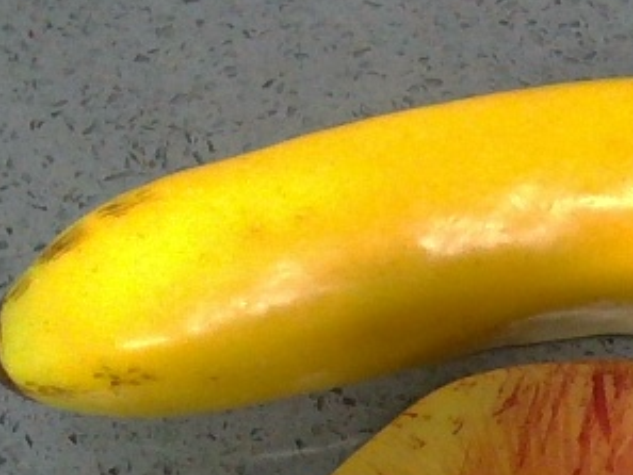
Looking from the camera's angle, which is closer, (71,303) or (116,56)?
(71,303)

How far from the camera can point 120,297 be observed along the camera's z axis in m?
0.124

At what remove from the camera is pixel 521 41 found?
0.577ft

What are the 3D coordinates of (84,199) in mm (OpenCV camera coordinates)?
(-43, -7, 173)

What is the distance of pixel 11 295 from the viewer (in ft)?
0.434

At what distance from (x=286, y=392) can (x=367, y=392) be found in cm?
2.0

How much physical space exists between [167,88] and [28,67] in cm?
3.0

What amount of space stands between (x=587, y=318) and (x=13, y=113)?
4.83 inches

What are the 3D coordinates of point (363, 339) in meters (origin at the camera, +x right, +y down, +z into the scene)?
(0.007, 0.015, 0.121)

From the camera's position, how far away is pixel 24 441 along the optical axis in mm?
150

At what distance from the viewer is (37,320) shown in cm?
12.8

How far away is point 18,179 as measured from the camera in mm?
177

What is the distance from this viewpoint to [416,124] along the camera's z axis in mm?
126

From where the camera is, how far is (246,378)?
0.410ft

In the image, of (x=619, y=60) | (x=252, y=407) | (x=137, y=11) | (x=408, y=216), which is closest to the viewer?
(x=408, y=216)

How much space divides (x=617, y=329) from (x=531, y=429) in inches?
2.31

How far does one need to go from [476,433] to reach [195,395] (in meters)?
0.058

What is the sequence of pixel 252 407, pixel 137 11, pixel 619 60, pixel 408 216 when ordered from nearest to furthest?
pixel 408 216
pixel 252 407
pixel 619 60
pixel 137 11

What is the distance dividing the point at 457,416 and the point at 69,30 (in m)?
0.144

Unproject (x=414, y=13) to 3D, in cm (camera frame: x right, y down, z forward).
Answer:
(2.1, -4.6, 18.4)

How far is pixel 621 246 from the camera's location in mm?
113

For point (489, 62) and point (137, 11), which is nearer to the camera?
point (489, 62)

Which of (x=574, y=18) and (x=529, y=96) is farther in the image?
(x=574, y=18)
